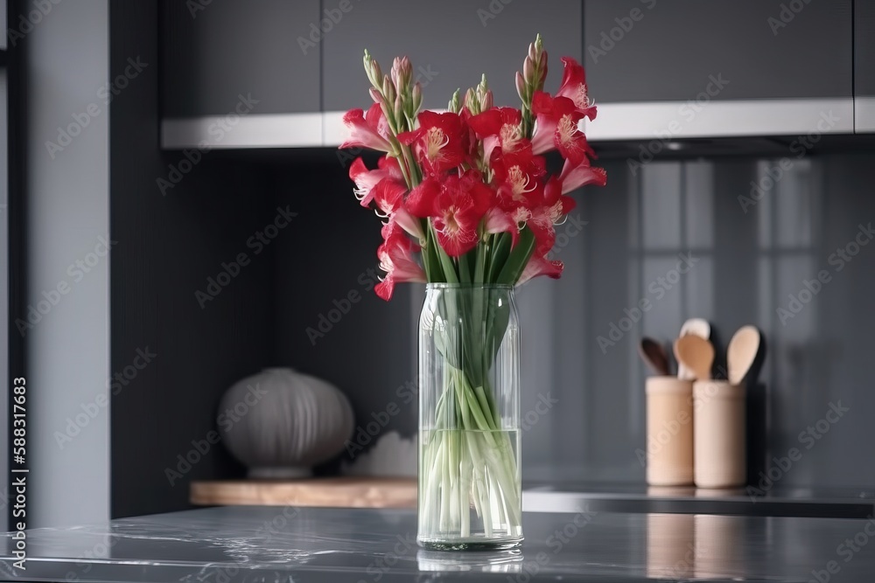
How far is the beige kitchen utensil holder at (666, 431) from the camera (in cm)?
242.4
